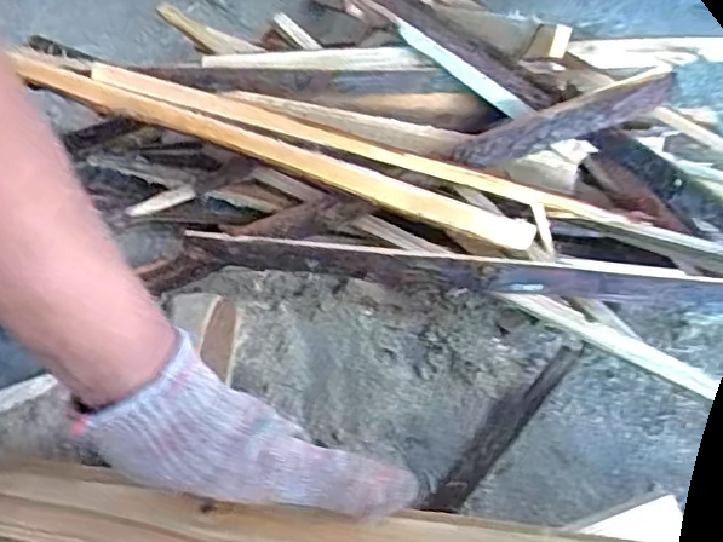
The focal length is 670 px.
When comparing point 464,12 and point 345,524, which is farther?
point 464,12

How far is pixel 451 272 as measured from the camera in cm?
50.1

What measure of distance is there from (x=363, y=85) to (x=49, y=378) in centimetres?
36.0

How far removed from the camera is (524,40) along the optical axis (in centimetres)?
61.1

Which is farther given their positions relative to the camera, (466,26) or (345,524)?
(466,26)

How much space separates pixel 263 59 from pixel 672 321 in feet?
1.38

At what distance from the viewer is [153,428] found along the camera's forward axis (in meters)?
0.30

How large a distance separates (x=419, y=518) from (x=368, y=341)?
22.9cm

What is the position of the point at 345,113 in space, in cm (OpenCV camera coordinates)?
(-1.4, -13.6, 57.8)

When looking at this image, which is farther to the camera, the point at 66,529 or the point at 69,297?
the point at 66,529

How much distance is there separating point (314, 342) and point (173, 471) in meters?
0.24

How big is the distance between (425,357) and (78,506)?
0.840ft

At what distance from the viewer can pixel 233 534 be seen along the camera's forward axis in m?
0.34

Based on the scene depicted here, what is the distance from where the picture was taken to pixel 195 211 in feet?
1.97

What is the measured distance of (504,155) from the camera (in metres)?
0.53

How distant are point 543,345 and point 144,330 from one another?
1.019 feet

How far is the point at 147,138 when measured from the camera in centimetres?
72.0

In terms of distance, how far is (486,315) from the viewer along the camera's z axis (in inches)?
20.70

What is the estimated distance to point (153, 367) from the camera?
1.002 feet

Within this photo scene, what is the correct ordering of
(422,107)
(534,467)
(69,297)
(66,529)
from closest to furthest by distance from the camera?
(69,297) < (66,529) < (534,467) < (422,107)

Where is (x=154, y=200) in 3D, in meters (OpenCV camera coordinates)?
(-0.180, -0.062, 0.585)

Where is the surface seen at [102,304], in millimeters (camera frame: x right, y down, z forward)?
(-109, 14, 285)

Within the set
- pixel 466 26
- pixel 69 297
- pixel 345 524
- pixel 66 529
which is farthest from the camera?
pixel 466 26
